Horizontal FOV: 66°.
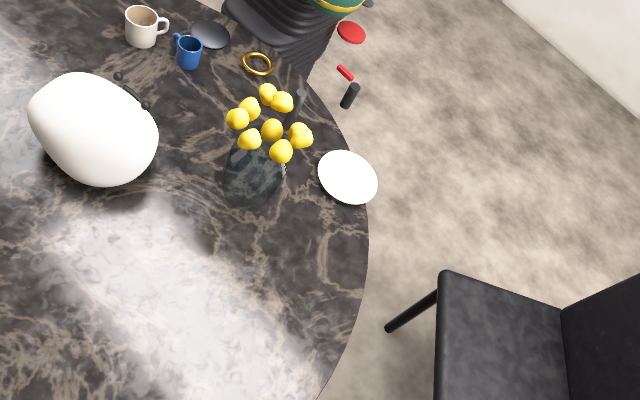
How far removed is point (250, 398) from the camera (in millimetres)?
1060

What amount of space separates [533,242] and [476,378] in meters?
1.366

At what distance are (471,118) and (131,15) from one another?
2.186 m

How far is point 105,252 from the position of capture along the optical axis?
1115mm

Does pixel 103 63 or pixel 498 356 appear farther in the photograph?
pixel 498 356

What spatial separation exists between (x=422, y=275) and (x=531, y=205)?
94.6 cm

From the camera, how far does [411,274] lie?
2.290 metres

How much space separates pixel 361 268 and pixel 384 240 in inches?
40.55

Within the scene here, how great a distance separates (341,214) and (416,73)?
1964 millimetres

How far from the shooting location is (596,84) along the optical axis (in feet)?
12.469

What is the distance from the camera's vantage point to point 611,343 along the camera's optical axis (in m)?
1.515

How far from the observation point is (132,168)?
1.134 metres

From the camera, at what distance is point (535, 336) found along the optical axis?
5.539 feet

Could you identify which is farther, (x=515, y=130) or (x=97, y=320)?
(x=515, y=130)

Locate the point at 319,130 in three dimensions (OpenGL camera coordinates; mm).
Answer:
(-2, 215, -1533)

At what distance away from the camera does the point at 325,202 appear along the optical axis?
1398mm

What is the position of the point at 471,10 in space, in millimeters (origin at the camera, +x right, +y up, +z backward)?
(1138, 1423, -3729)

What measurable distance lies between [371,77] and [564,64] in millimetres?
1815

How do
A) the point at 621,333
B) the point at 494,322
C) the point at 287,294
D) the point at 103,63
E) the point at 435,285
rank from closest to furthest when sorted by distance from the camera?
the point at 287,294
the point at 103,63
the point at 621,333
the point at 494,322
the point at 435,285

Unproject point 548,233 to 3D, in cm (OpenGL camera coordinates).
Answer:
(126.6, -18.6, -275.1)

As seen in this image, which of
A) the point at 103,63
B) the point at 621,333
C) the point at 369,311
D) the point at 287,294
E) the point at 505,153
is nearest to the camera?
the point at 287,294

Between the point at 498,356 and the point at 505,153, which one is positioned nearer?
the point at 498,356

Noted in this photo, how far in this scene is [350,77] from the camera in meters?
1.544
